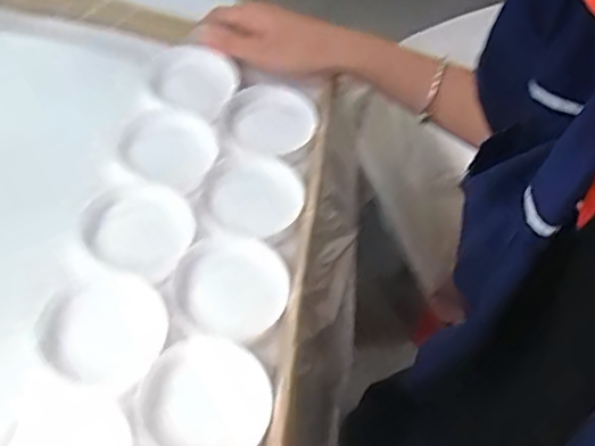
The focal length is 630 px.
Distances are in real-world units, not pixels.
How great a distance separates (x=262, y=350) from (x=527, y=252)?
7.08 inches

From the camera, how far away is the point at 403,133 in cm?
84.5

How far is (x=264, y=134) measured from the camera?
521 millimetres

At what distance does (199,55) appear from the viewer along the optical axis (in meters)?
0.566

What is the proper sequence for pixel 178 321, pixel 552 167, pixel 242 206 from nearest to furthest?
pixel 552 167 < pixel 178 321 < pixel 242 206

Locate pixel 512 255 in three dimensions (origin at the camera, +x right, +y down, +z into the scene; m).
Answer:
(0.115, 0.017, 0.341)

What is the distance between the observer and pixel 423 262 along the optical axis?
0.839 m

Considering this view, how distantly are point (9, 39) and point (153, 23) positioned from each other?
5.08 inches

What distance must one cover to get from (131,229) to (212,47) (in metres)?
0.180

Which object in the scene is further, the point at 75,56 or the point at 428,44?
the point at 428,44

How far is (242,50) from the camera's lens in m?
0.538

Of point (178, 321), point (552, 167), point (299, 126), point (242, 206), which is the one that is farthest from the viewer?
point (299, 126)

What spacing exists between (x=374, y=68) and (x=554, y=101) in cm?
17.1

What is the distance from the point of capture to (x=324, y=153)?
49.2cm

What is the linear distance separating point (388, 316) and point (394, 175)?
429 mm

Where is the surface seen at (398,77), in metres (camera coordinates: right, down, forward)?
(0.080, -0.115, 0.500)

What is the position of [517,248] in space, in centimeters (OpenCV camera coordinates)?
(11.6, 1.3, 33.6)

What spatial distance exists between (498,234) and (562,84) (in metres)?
0.090

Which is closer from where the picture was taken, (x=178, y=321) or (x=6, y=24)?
(x=178, y=321)

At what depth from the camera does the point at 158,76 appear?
1.784 ft

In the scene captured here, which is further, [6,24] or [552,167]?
[6,24]

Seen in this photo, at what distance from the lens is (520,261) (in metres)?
0.342

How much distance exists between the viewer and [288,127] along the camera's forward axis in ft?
1.765
